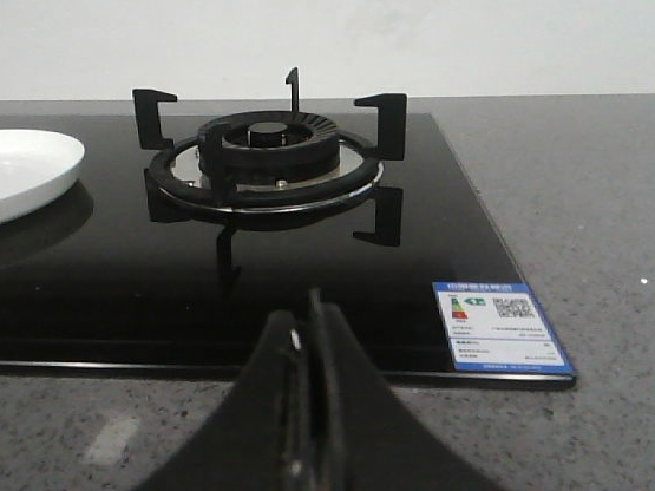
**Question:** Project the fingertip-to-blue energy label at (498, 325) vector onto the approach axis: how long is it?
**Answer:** 4.9in

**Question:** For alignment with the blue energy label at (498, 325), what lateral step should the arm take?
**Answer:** right: 3.4in

